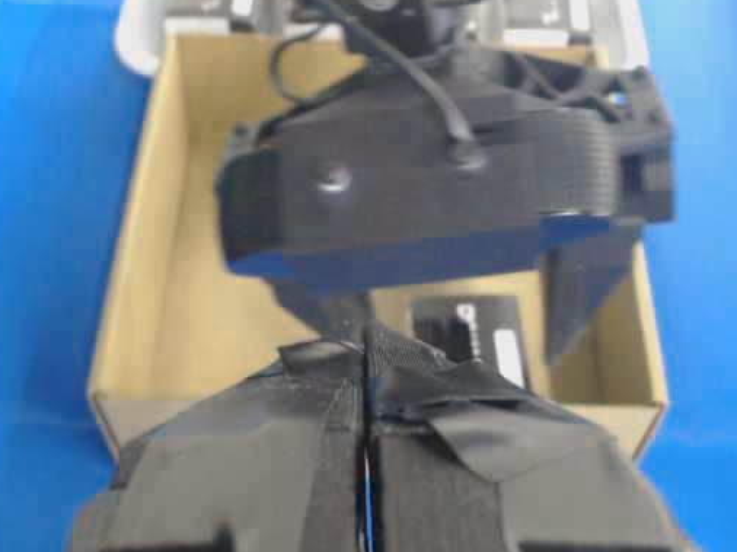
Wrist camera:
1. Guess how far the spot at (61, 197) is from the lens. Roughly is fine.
Approximately 46 centimeters
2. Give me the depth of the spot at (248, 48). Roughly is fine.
Approximately 45 centimeters
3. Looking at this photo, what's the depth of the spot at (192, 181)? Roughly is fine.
Approximately 47 centimeters
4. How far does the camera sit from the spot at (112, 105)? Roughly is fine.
Approximately 50 centimeters
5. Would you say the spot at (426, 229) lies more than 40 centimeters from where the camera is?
No
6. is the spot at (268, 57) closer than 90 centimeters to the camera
Yes
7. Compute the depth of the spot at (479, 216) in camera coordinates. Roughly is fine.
Approximately 20 centimeters
